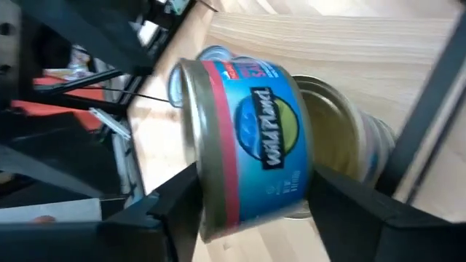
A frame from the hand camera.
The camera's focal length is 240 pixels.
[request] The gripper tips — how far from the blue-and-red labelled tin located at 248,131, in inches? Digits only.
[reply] 1.3
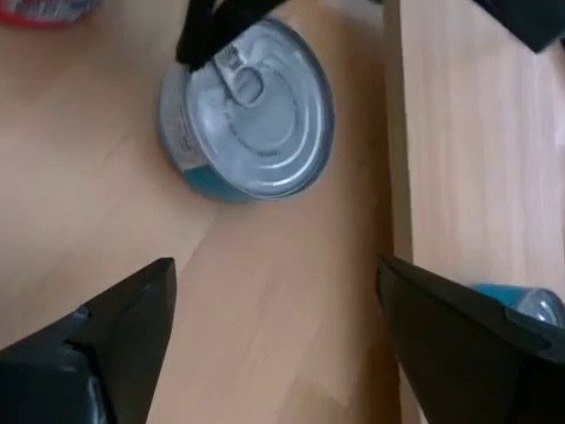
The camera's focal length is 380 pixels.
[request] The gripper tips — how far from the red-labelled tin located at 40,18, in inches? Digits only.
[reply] 5.2
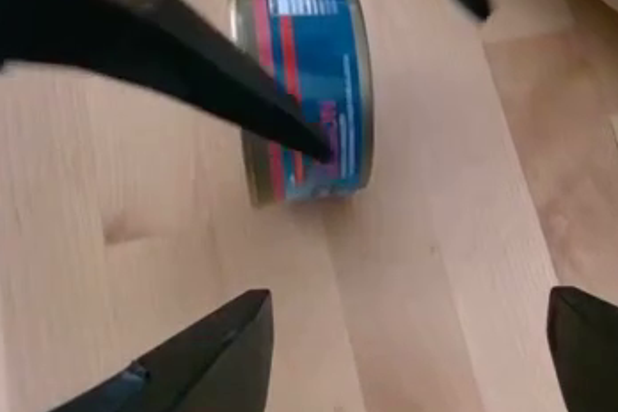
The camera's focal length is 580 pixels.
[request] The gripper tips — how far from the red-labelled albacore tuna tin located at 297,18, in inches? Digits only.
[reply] 4.2
